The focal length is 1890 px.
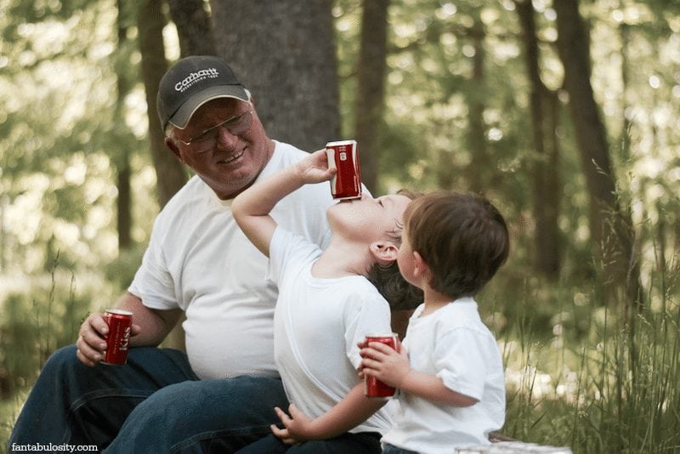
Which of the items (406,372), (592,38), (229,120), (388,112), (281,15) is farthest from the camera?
(592,38)

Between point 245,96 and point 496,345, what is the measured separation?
206cm

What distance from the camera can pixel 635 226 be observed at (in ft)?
21.1

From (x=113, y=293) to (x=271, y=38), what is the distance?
885cm

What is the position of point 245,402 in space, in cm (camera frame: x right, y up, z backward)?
(-30, -55, -597)

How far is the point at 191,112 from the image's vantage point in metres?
6.53

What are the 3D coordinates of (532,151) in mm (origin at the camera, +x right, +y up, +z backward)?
(1924, 752, -18901)

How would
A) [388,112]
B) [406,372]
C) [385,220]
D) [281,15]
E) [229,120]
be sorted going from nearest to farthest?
[406,372] → [385,220] → [229,120] → [281,15] → [388,112]

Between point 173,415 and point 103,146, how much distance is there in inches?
447

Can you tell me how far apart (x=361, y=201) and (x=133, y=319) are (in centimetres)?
174

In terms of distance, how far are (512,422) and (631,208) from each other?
1.47m

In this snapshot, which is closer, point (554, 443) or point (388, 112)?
point (554, 443)

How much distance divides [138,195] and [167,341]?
2624 cm

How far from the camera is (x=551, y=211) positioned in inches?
899

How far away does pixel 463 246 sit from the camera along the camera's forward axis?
481cm

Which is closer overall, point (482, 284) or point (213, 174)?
point (482, 284)

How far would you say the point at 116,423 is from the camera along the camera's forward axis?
22.4 feet

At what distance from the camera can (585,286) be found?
8199 mm

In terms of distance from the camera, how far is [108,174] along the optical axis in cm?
2008

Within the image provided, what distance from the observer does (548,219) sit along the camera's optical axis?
22926 millimetres

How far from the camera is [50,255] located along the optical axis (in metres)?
22.3

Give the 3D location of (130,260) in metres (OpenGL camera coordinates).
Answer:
(-1.69, -0.27, -15.25)

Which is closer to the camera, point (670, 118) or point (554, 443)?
point (554, 443)
